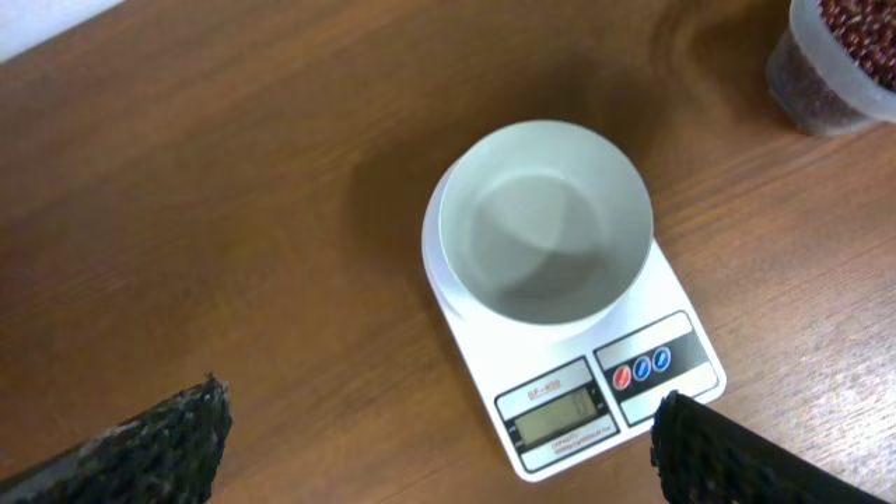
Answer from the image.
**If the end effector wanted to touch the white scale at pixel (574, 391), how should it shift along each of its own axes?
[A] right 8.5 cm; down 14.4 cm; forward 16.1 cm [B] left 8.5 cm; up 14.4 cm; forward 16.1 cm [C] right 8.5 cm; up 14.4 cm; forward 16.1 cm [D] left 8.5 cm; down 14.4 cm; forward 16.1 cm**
A

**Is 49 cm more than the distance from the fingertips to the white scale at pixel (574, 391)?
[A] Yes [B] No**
A

